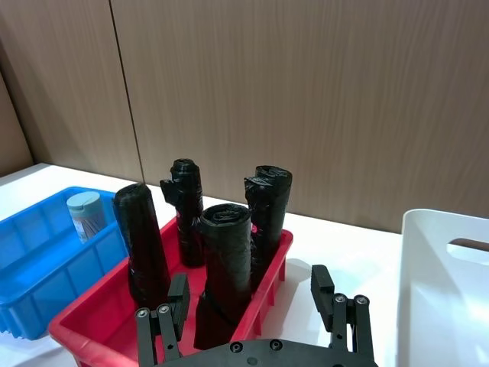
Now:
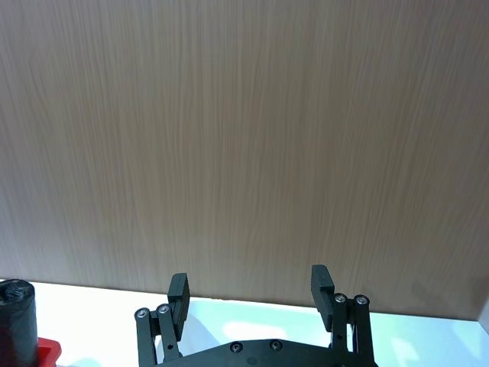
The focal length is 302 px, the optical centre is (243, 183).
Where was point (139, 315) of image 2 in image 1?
on the gripper
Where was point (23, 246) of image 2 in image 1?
[231, 169]
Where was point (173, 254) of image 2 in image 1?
[370, 183]
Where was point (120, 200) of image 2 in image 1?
[329, 125]
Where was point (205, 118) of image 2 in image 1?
[445, 31]
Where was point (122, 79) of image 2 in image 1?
out of view
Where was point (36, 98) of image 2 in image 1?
[273, 27]
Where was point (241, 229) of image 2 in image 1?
[457, 158]
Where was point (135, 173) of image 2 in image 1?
[351, 96]
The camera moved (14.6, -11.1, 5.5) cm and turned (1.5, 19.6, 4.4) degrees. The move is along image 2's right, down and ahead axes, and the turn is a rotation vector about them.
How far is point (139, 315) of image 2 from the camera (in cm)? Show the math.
In image 1: it moves with the camera, so can't triangulate
Depth by eye ≈ 13.8 cm
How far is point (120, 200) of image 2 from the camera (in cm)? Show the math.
In image 1: (329, 125)
Lens distortion: small
With the camera's turn undone = (329, 125) rotated by (-1.5, -19.6, -4.4) degrees = (219, 133)
Shift in x = 219 − 120 = 99 px
Pixels from centre = 219 − 243 = -24 px
Depth = (focal length × move right − pixels from centre × move ahead) / shift = (302 × 14.6 − (-24) × 5.5) / 99 = (4409.2 − (-132)) / 99 = 4541.2 / 99 = 45.9 cm
